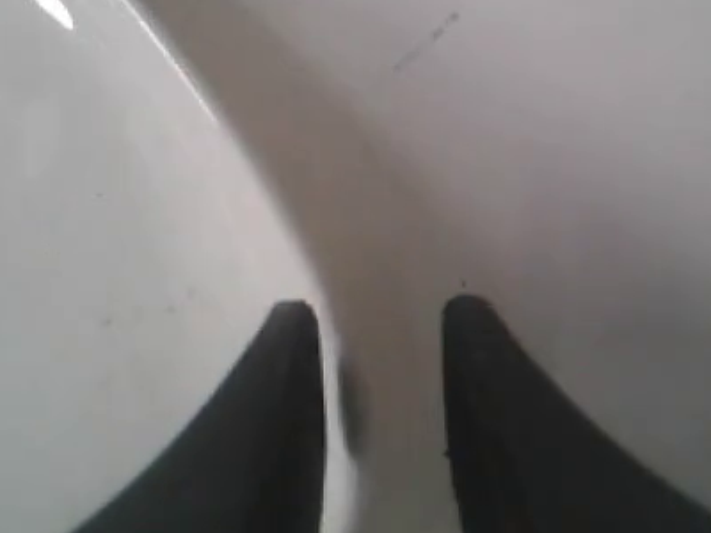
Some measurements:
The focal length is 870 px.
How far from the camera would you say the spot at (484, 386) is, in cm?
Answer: 10.5
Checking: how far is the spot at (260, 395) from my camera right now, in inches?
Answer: 4.1
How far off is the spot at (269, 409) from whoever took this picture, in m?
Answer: 0.100
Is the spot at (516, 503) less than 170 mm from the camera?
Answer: Yes
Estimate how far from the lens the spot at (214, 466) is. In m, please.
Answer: 0.088
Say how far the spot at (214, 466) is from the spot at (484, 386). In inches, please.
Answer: 1.3
